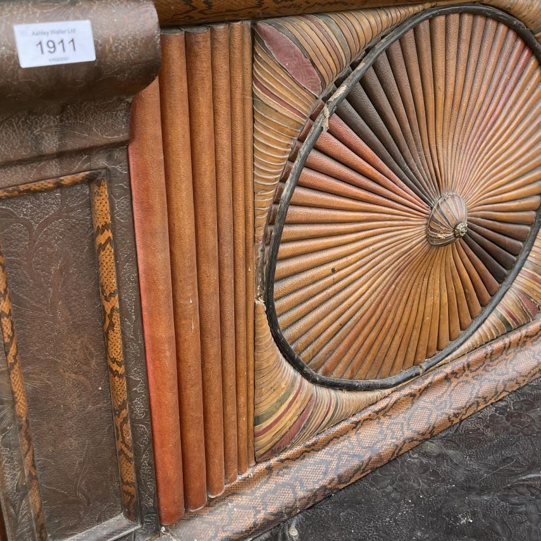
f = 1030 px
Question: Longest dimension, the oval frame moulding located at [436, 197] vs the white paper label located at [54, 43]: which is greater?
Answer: the oval frame moulding

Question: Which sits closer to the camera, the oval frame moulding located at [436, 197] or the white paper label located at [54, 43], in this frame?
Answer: the white paper label

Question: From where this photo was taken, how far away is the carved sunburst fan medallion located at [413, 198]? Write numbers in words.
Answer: ninety-nine centimetres

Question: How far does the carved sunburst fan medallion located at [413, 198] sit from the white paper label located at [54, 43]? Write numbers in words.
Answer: forty-one centimetres

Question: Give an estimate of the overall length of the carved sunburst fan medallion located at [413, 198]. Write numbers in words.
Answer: forty centimetres

